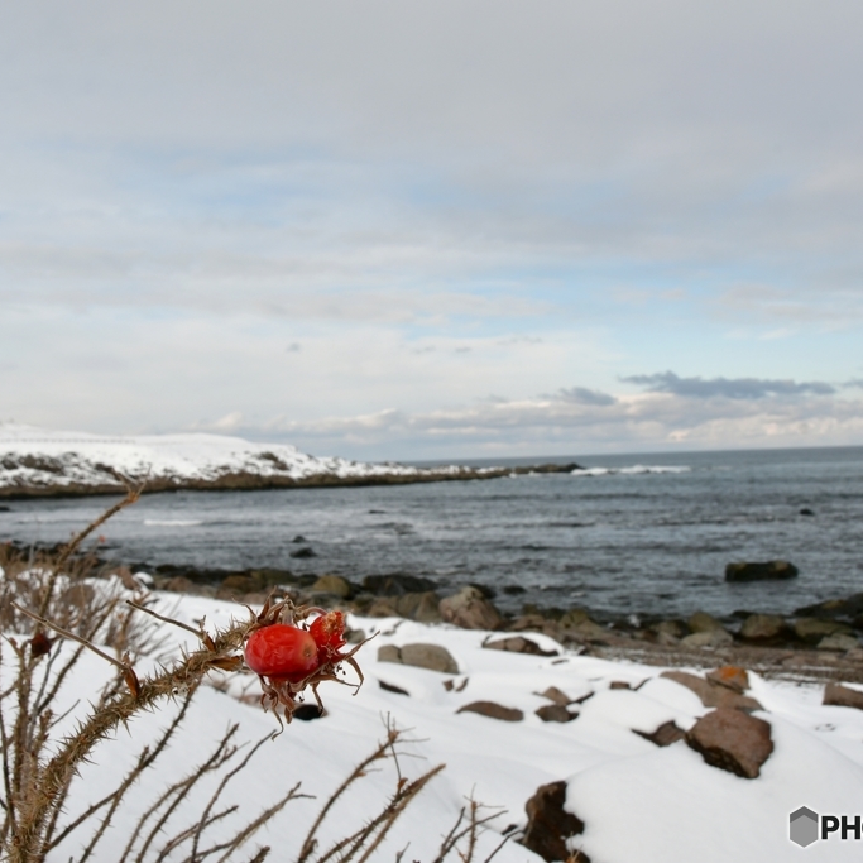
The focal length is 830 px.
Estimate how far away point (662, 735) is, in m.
4.766
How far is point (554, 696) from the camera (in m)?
5.871
